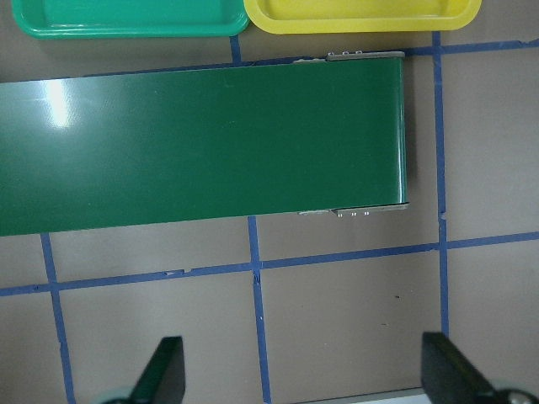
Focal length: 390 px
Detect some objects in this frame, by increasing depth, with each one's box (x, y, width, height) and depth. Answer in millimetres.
green board: [0, 57, 407, 179]; 392 mm
green plastic tray: [13, 0, 235, 39]; 424 mm

